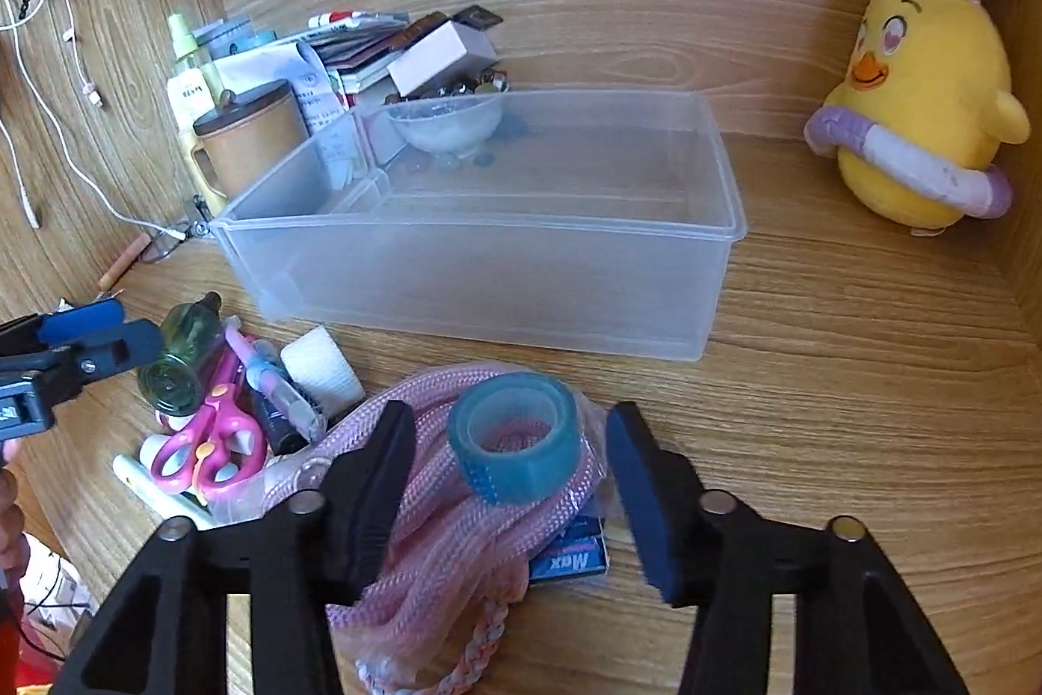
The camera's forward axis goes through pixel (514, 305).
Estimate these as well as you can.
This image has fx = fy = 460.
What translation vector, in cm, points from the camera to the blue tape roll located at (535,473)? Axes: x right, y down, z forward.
(0.8, 4.7, 11.8)
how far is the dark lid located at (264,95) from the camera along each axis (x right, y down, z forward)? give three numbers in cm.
(-18.3, -15.4, 29.0)
